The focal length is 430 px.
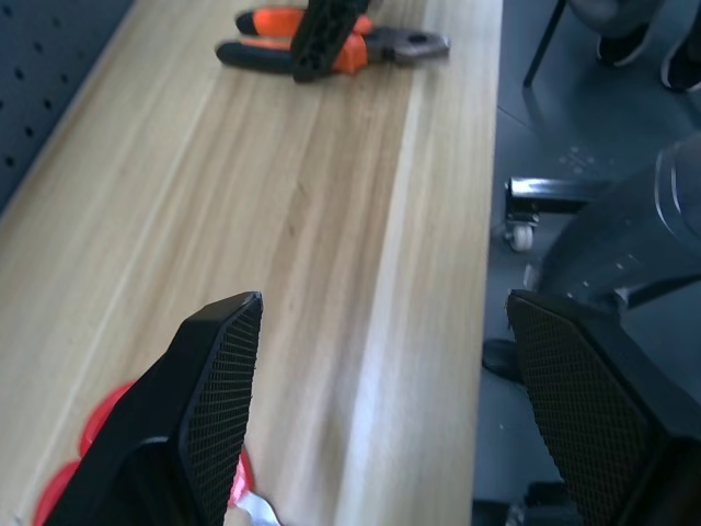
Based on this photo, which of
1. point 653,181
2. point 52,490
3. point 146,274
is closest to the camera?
point 52,490

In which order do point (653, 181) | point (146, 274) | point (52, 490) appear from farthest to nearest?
point (653, 181)
point (146, 274)
point (52, 490)

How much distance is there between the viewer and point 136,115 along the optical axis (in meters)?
0.290

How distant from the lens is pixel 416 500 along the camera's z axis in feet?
0.599

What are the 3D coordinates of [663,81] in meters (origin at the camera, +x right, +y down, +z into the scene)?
(0.768, -0.446, 1.042)

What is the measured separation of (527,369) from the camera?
0.095 meters

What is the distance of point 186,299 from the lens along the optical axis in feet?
0.751

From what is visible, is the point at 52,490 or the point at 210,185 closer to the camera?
the point at 52,490

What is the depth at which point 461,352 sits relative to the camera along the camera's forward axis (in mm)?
206

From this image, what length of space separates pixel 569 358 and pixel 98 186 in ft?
0.924

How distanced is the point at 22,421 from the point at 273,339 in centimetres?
13.0

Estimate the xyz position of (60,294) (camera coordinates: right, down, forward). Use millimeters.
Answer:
(-161, 17, 238)

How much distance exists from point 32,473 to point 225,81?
0.824ft

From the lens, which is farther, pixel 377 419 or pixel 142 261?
pixel 142 261

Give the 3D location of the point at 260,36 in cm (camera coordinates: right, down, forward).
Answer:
(-6.3, -16.0, 30.2)

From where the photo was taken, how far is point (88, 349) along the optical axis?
0.731ft

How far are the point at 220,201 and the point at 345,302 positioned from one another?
0.324 ft

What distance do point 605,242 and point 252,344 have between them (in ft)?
1.321

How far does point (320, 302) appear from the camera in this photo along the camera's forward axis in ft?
0.724

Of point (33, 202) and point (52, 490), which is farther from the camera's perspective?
point (33, 202)

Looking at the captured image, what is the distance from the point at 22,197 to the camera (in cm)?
27.0

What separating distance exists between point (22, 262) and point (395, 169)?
0.224 m

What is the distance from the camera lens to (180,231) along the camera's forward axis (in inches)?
9.74
